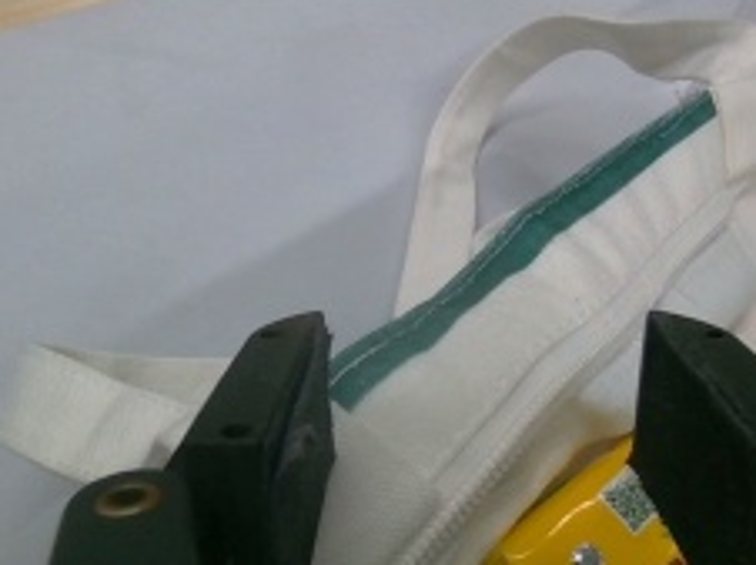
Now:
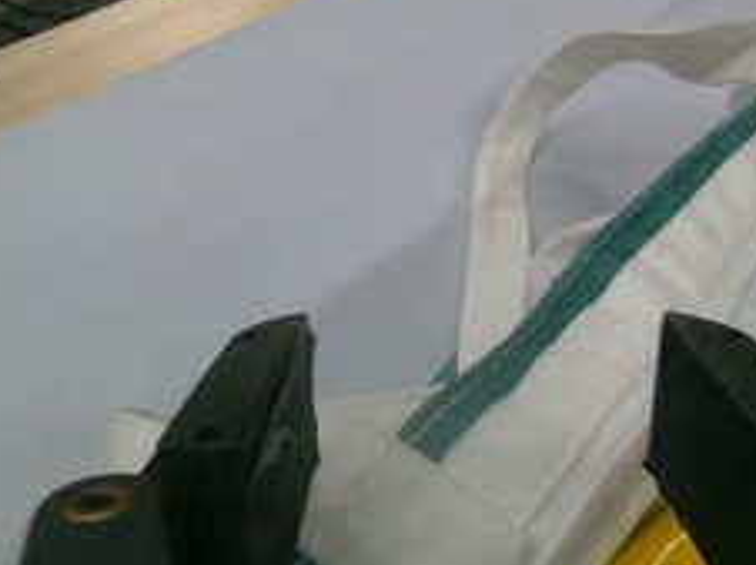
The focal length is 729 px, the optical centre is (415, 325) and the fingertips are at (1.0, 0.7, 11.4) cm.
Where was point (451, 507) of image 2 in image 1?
[358, 456]
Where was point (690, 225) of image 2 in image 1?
[626, 208]
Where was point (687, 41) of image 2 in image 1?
[645, 35]
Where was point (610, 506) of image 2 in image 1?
[520, 465]
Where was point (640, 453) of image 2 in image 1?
[556, 417]
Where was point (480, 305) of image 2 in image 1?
[419, 276]
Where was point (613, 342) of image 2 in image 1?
[538, 308]
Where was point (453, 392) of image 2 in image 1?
[372, 343]
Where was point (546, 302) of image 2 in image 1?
[476, 266]
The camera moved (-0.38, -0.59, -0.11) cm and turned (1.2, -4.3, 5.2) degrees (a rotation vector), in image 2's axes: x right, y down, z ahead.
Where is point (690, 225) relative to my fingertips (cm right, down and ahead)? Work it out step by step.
Match in image 1: (626, 208)
Lens distortion: small
Corrected for the turn = (626, 208) rotated by (-1.2, 4.3, -5.2) degrees = (675, 199)
Parallax in y = 199 - 225 = -26 px
Pixels from centre = 199 - 325 = -126 px
Depth = (focal length · move down - pixels from centre · move ahead) / parallax = (729 · (-0.59) - (-126) · (-0.11)) / (-26) = (-430.11 - 13.86) / (-26) = -443.97 / (-26) = 17.1 cm
Right of the camera = (x - centre x) · depth / focal length = (690 - 415) · 17.1 / 729 = 6.5 cm
Down from the camera = (y - centre y) · depth / focal length = (225 - 325) · 17.1 / 729 = -2.3 cm
Offset = (right, down, depth) - fingertips = (6.5, -2.3, 17.1) - (1.0, 0.7, 11.4) = (5.5, -3.0, 5.7) cm
Between the fingers? no
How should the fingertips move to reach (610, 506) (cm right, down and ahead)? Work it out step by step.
Match in image 1: (520, 465)
Lens distortion: small
Corrected for the turn = (520, 465) rotated by (-1.2, 4.3, -5.2) degrees = (590, 470)
Parallax in y = 470 - 506 = -36 px
Pixels from centre = 470 - 325 = 145 px
Depth = (focal length · move down - pixels from centre · move ahead) / parallax = (729 · (-0.59) - 145 · (-0.11)) / (-36) = (-430.11 - (-15.95)) / (-36) = -414.16 / (-36) = 11.5 cm
Right of the camera = (x - centre x) · depth / focal length = (610 - 415) · 11.5 / 729 = 3.1 cm
Down from the camera = (y - centre y) · depth / focal length = (506 - 325) · 11.5 / 729 = 2.9 cm
Offset = (right, down, depth) - fingertips = (3.1, 2.9, 11.5) - (1.0, 0.7, 11.4) = (2.1, 2.2, 0.1) cm
Between the fingers? no
